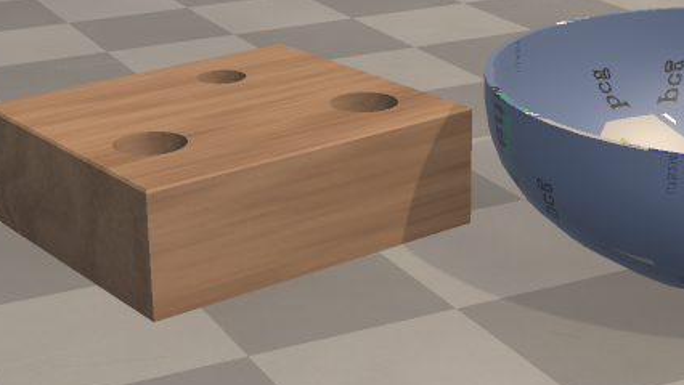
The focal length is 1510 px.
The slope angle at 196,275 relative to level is 90°.
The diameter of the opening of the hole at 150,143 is 0.6 in.
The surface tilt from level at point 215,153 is 0°.
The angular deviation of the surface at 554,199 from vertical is 23°.
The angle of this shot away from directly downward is 69°.
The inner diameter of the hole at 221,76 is 0.4 in.
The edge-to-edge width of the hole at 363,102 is 0.6 in.
